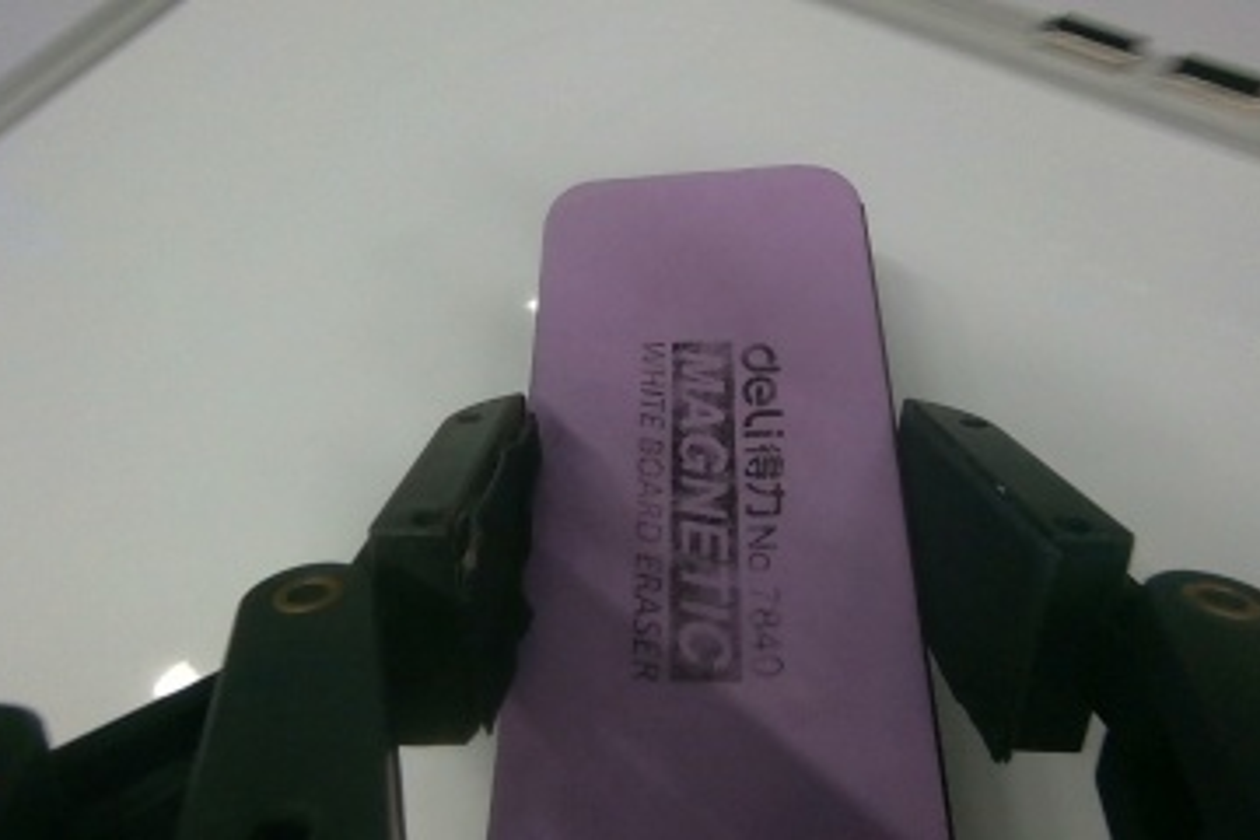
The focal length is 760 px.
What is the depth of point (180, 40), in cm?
20.4
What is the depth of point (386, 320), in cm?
15.5
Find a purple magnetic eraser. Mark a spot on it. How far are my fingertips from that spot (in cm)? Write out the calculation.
Where the fingertips would meet: pixel (696, 464), depth ~ 11.2 cm
Purple magnetic eraser: pixel (715, 708), depth ~ 7.8 cm
Forward = object depth - fingertip depth = 7.8 - 11.2 = -3.4 cm
Right of the fingertips ~ -0.1 cm
Down from the fingertips ~ 2.3 cm
Total distance = sqrt(forward**2 + right**2 + down**2) = sqrt((-3.4)**2 + (-0.1)**2 + 2.3**2) = 4.1 cm
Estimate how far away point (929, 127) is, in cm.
16.0
